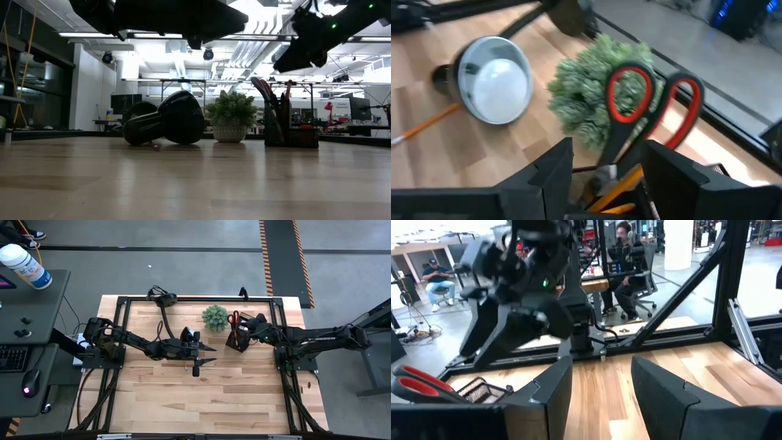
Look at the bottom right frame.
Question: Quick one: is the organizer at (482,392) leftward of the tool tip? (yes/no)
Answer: yes

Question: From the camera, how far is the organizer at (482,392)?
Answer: approx. 39.3 centimeters

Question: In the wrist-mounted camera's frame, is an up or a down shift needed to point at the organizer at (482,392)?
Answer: down

